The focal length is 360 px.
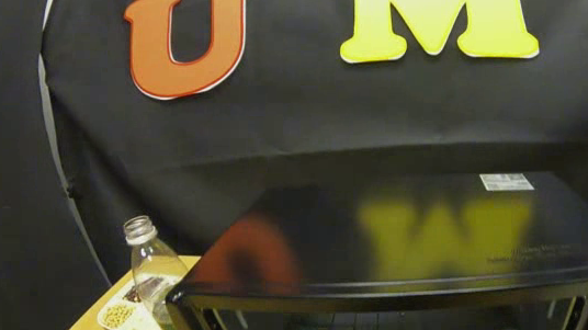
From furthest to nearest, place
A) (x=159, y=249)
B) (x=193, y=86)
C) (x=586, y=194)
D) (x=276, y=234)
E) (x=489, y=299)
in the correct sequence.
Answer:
(x=193, y=86)
(x=586, y=194)
(x=159, y=249)
(x=276, y=234)
(x=489, y=299)

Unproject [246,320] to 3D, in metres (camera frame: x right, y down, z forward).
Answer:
(-0.044, 0.131, 0.245)

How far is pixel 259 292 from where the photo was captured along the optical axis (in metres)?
0.184

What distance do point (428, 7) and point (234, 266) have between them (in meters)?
0.547

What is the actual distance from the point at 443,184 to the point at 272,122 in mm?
377

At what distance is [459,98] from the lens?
1.681 feet

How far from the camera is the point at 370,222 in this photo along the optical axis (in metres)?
0.247

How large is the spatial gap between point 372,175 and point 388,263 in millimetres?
398

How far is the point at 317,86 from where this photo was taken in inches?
22.99

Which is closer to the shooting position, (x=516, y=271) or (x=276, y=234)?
(x=516, y=271)

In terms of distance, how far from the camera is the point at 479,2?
1.594ft

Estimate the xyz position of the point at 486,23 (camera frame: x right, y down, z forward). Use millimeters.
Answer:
(296, -292, 487)

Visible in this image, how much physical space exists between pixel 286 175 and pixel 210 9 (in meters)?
0.408

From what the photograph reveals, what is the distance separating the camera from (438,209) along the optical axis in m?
0.245

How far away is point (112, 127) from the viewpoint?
0.706m

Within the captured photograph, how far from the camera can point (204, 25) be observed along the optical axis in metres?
0.624

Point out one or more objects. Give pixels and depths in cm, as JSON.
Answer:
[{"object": "black electric oven", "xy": [407, 262], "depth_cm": 18.3}]

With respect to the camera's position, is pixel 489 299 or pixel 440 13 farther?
pixel 440 13
